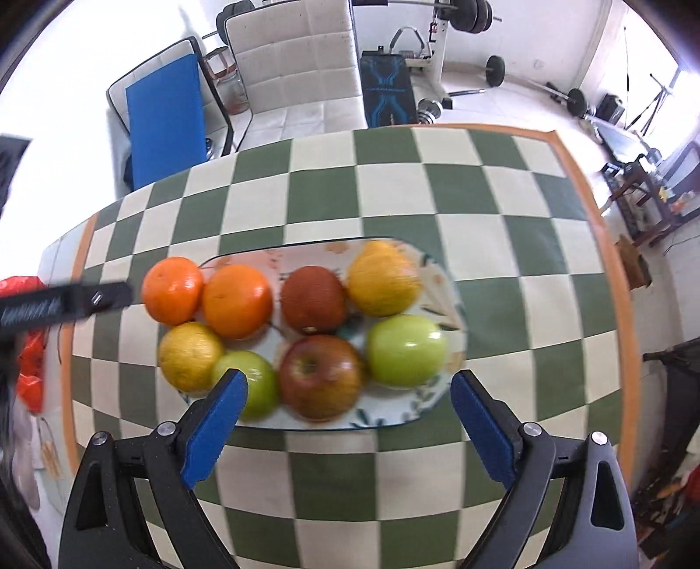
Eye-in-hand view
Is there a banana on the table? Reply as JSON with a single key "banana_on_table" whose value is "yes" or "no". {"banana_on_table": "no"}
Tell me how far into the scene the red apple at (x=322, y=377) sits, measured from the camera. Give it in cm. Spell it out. Seventeen centimetres
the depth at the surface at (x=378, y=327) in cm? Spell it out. Nineteen centimetres
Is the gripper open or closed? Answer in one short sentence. The gripper is open.
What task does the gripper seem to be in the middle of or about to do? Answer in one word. Picking
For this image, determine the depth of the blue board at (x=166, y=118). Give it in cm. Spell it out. Fifty-six centimetres
